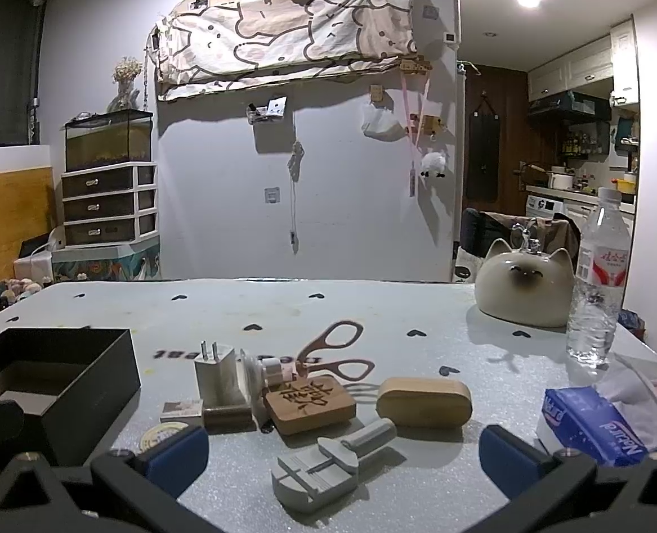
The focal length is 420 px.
Comparing the spot at (160, 50) and the spot at (18, 291), the more distant object is the spot at (160, 50).
The spot at (577, 87) has a depth from the camera of 7.9 ft.
The spot at (503, 498) lies at roughly 0.8 ft from the camera.
In camera coordinates, the spot at (599, 101) has a depth of 8.2 ft.
In this image, the depth of the spot at (188, 253) is roughly 5.3 ft.
The estimated depth of the spot at (275, 87) from the camera is 4.7 ft.
The Euclidean distance from the spot at (160, 50) to the spot at (188, 253) measures 2.7 ft.
